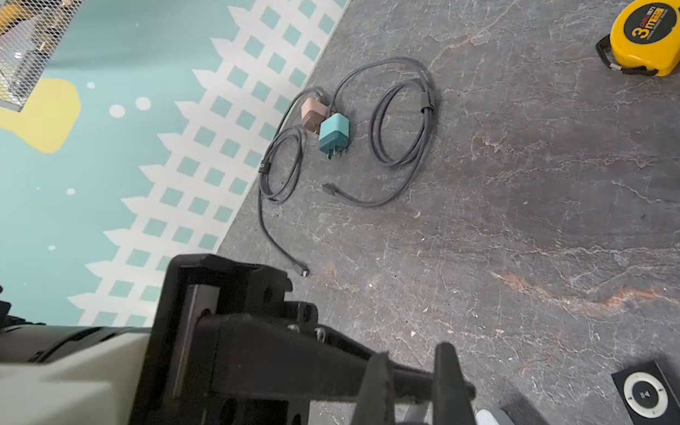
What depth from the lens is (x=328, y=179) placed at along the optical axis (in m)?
0.542

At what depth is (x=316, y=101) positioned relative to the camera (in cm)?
58.0

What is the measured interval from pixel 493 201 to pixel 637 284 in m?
0.131

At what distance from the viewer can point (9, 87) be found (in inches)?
18.66

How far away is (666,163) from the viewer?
0.231 m

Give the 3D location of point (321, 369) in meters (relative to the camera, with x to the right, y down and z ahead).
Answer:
(-0.004, 0.043, 0.119)

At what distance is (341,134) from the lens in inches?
20.53

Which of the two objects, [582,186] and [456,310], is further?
[456,310]

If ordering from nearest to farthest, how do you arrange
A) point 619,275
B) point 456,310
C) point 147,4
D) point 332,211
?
point 619,275 < point 456,310 < point 332,211 < point 147,4

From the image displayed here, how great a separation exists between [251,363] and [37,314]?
2.515 feet

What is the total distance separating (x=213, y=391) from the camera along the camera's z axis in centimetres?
12.4

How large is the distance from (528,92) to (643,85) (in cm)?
9.8

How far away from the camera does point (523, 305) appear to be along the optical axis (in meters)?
0.287

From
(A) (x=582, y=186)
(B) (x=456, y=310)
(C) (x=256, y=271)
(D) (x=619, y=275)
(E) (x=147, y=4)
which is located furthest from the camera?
(E) (x=147, y=4)

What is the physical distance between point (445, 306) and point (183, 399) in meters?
0.261

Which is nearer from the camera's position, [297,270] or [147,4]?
[297,270]

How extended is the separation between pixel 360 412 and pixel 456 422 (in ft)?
0.062

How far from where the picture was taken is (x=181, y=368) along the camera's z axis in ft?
0.433

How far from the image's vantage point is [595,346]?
0.795 feet

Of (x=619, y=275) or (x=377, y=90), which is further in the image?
(x=377, y=90)

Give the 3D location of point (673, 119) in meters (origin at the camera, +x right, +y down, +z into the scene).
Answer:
(0.248, -0.063, 0.232)

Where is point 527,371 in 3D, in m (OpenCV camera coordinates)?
(0.143, 0.113, 0.274)

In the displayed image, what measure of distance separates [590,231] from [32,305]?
2.717 feet
